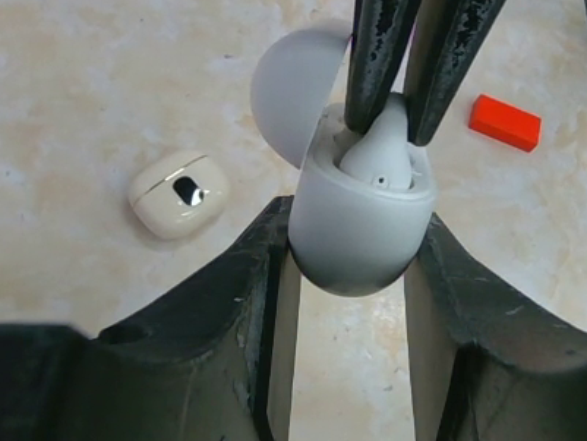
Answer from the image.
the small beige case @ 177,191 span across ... 0.052 metres
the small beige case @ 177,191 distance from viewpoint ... 0.356 metres
